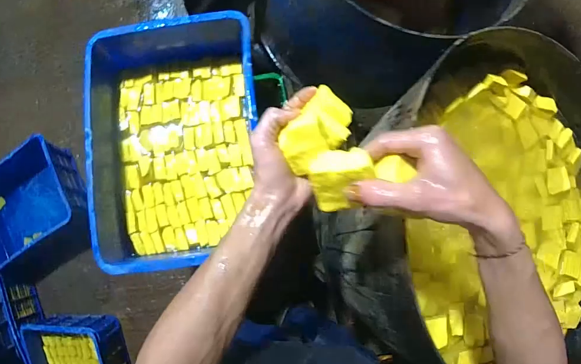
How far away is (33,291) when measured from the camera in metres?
1.194

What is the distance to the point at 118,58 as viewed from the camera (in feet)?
2.316

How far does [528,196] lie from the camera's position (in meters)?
0.564

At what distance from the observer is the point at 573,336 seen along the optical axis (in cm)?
53.5

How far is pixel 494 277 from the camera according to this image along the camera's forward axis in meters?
0.278

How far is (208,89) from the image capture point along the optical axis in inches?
32.23

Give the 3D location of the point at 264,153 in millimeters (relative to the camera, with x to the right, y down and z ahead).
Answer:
(-27, -28, 369)

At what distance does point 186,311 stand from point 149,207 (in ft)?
1.654

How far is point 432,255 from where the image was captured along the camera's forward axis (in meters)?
0.513

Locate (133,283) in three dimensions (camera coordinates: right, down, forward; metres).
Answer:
(-0.631, 0.412, 1.320)

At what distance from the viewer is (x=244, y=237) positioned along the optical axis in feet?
1.189

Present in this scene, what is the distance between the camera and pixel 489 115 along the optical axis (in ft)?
1.860

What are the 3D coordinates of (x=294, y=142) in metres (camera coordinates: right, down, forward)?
(0.004, -0.040, 0.363)
